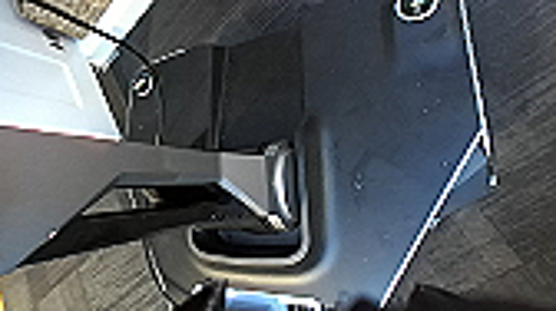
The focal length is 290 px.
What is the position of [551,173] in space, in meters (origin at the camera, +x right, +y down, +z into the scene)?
(0.529, 0.029, 0.539)

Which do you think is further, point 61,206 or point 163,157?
point 163,157

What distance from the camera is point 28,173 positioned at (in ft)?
0.527

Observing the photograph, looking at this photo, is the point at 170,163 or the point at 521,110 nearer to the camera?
the point at 170,163

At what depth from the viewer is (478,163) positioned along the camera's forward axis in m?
0.352

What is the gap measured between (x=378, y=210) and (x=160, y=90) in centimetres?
49.2

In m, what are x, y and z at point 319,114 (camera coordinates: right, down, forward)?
(0.076, -0.068, 0.445)

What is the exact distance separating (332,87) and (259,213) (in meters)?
0.230

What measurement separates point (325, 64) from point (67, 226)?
401mm

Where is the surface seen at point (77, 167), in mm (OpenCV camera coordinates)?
(-121, 6, 181)

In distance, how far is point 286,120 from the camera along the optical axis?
19.65 inches

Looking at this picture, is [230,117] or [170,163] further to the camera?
[230,117]

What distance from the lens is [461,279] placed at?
0.593m

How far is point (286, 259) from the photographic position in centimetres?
40.0

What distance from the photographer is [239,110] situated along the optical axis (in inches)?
21.70

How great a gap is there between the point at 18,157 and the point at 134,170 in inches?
2.63

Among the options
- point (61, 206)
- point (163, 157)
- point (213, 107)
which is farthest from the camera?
point (213, 107)

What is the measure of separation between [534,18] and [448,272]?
0.536 m

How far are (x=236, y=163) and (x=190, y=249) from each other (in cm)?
23.5

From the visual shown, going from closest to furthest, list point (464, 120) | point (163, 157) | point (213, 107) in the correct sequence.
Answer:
point (163, 157) → point (464, 120) → point (213, 107)

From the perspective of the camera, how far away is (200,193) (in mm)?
316

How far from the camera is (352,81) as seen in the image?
1.423 ft

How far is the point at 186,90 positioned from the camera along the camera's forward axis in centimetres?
58.4
